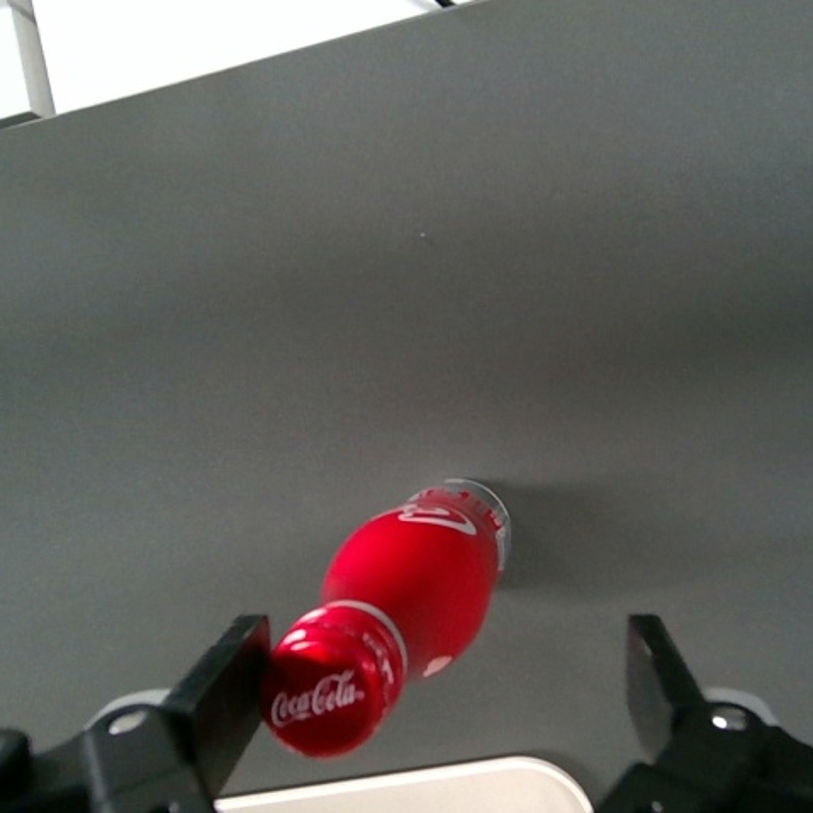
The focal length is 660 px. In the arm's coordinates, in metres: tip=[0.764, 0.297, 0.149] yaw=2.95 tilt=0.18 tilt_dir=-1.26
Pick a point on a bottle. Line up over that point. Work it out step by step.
Bottle: at (391, 623)
Going straight down, the gripper lands at: (452, 610)
Error right in the image ≈ -0.010 m
Error up in the image ≈ 0.004 m
Image right, in the arm's axes = (cos(yaw), sin(yaw)) = (cos(2.95), sin(2.95)) = (-0.982, 0.190)
Image up, in the arm's axes = (-sin(yaw), cos(yaw)) = (-0.190, -0.982)
Move = error right × image right + error up × image up = -0.010 × (-0.982, 0.190) + 0.004 × (-0.190, -0.982) = (0.009, -0.006) m
New position = tip + move = (0.764, 0.297) + (0.009, -0.006) = (0.773, 0.291) m
Distance to move = √(0.009² + (-0.006)²) = 0.011 m
Lined up before moving (within 0.02 m)? 0.011 < 0.02, so yes
